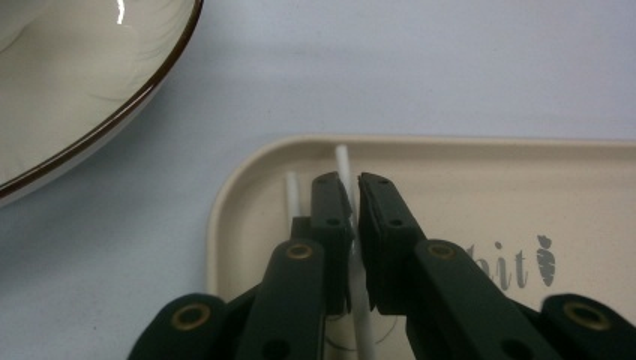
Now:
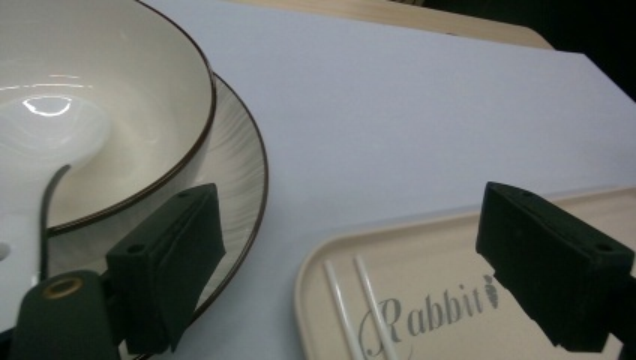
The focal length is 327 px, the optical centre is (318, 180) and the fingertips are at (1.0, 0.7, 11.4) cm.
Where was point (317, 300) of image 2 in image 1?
[260, 225]
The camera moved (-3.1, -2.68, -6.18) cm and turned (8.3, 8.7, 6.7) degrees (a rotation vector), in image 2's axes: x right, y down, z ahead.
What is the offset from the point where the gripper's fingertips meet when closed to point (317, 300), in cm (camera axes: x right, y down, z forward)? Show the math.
Match in image 1: (260, 225)
Lens distortion: small
Corrected for the turn = (260, 225) rotated by (-8.3, -8.7, -6.7) degrees = (213, 287)
Parallax in x = 213 - 317 = -104 px
Pixels from centre = 213 - 318 = -105 px
Depth = (focal length * move right - pixels from centre * move ahead) / parallax = (327 * (-3.1) - (-105) * (-6.18)) / (-104) = (-1013.7 - 648.9) / (-104) = -1662.6 / (-104) = 16.0 cm
Right of the camera = (x - centre x) * depth / focal length = (317 - 318) * 16.0 / 327 = 0.0 cm
Down from the camera = (y - centre y) * depth / focal length = (300 - 180) * 16.0 / 327 = 5.9 cm
Offset = (right, down, depth) - fingertips = (0.0, 5.9, 16.0) - (1.0, 0.7, 11.4) = (-1.0, 5.2, 4.6) cm
Is that point where the fingertips would close? no
